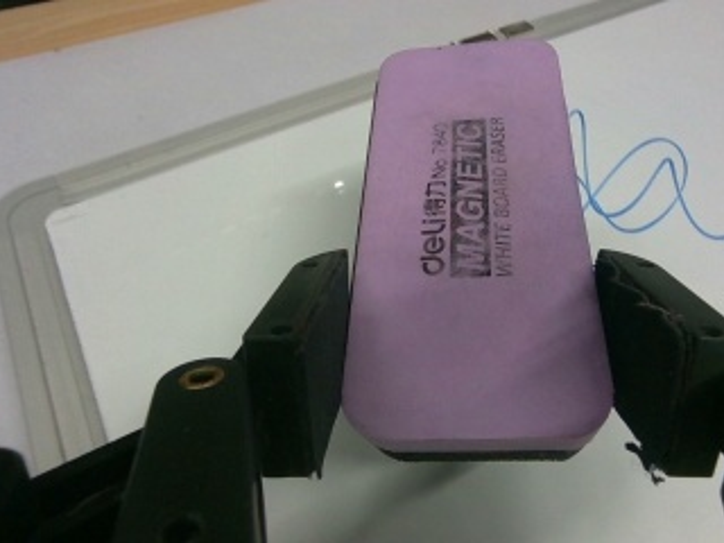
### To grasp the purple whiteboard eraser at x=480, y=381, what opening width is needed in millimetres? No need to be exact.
Roughly 48 millimeters.

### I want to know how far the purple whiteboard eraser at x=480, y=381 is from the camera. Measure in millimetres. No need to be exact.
Somewhere near 89 millimeters.

